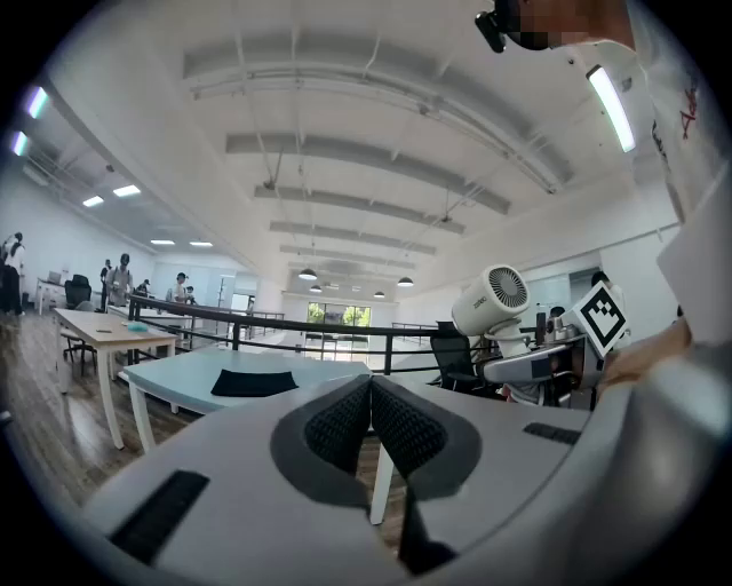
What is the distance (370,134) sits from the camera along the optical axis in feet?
6.925

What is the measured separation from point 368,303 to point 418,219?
3475 mm

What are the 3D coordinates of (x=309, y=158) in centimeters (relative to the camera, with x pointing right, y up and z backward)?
(-108.6, 242.0, -262.6)

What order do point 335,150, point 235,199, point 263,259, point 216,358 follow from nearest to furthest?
point 216,358, point 335,150, point 235,199, point 263,259

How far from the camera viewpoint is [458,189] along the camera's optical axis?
9.476 feet

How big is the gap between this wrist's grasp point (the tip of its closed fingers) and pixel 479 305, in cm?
15.8

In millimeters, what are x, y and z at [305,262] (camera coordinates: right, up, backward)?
(-2451, 1092, -6483)

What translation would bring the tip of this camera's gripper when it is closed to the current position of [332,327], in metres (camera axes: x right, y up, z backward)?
(-0.338, -0.284, -1.414)

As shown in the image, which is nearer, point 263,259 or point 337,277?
point 263,259

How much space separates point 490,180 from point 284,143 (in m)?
3.736

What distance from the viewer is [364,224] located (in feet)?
16.013

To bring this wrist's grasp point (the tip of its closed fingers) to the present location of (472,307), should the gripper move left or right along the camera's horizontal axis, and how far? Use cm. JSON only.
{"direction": "right", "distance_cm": 12.7}

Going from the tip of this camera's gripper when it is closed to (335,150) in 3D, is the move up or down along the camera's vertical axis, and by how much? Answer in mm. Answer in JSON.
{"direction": "up", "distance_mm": 2330}

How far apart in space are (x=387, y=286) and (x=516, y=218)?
4816mm

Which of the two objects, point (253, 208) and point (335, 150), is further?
point (253, 208)

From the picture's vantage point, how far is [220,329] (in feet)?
11.503

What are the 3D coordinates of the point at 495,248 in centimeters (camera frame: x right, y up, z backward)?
(330.3, 108.6, -385.5)

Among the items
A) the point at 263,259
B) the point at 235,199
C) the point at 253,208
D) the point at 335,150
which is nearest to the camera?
the point at 335,150

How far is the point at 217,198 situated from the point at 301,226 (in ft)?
9.068

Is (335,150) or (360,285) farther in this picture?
(360,285)

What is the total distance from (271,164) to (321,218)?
212.4 cm

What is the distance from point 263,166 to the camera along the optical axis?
8.709 feet

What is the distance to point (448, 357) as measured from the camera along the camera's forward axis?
59.19 inches

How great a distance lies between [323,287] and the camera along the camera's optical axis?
6329 mm

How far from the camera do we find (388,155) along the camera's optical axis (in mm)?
2491

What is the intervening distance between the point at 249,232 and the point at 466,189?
516.2cm

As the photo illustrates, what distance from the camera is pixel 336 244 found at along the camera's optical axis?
18.999 ft
